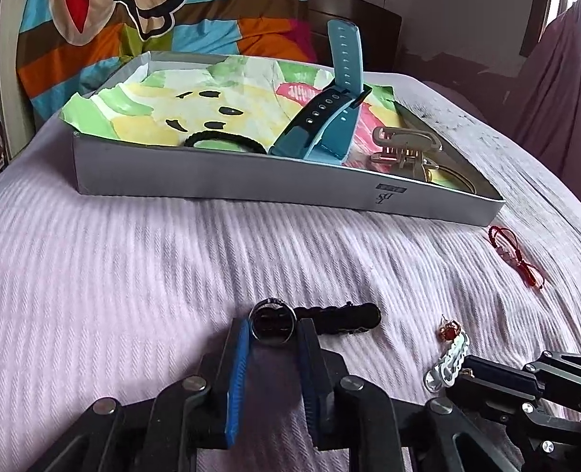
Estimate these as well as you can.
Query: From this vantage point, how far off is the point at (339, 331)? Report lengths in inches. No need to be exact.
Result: 5in
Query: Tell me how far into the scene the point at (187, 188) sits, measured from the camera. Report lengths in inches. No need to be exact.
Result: 6in
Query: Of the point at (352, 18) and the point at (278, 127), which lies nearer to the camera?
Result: the point at (278, 127)
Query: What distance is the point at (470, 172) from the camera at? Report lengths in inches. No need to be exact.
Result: 11in
